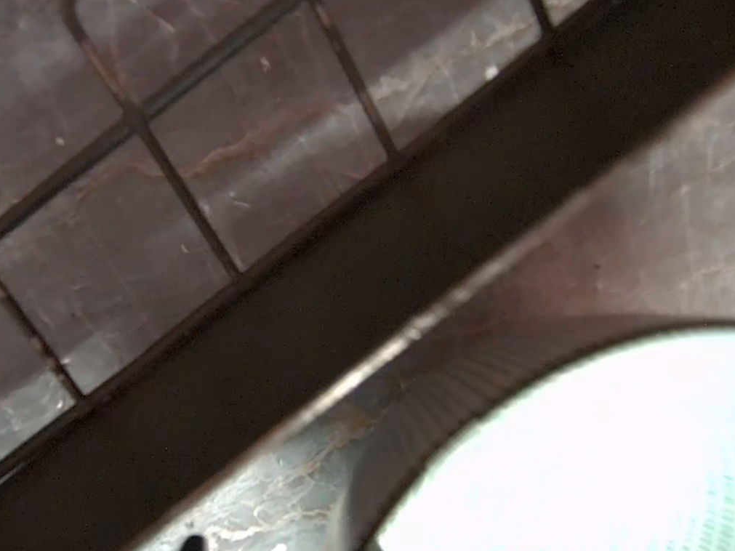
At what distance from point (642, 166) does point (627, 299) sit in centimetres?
3.3

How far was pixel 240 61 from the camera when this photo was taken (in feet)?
0.34

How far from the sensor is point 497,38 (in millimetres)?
120

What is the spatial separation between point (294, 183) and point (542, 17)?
0.221 ft

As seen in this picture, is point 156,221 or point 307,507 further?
point 307,507

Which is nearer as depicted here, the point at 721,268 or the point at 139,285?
the point at 139,285

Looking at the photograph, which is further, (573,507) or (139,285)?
(573,507)

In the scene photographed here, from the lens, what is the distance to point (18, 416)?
0.337 ft

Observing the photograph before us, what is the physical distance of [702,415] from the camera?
0.12 metres

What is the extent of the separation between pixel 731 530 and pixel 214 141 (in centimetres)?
14.2

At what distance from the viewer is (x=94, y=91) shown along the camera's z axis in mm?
95

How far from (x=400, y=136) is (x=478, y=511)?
9.1cm

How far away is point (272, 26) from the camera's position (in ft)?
0.34

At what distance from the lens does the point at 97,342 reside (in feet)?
0.34

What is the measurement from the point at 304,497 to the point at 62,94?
10.9 centimetres

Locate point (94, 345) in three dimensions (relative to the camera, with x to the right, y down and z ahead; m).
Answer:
(-0.064, 0.015, 0.105)

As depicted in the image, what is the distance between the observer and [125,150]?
9.9 centimetres

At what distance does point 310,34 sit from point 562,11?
5.9 centimetres

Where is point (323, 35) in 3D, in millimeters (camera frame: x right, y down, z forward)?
(-10, -49, 108)

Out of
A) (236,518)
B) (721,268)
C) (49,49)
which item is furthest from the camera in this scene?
(721,268)

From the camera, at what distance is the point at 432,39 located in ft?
0.38

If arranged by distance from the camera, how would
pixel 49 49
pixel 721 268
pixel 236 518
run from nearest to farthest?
pixel 49 49
pixel 236 518
pixel 721 268

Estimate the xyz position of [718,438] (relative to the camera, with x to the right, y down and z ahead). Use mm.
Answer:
(74, 33, 121)
